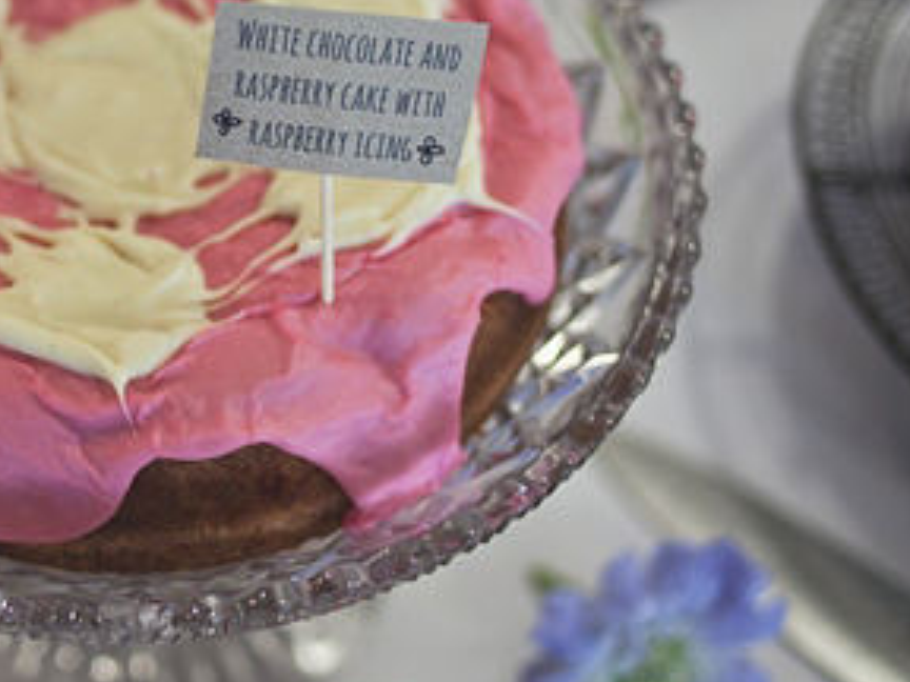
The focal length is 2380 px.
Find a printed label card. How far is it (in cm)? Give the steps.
Position in the image: (339, 96)
Opposite edges: (206, 89), (472, 102)
Size in pixels = √((472 - 206)² + (102 - 89)²) = 266 px
Real size ≈ 6.6 cm
Depth = focal length × real size / size in pixels = 2380 × 6.6 / 266 = 59.1 cm
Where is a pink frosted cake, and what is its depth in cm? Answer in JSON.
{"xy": [99, 228], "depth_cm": 63.8}
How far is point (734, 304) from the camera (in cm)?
81.8
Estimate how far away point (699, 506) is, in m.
0.75
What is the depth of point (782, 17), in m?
0.92
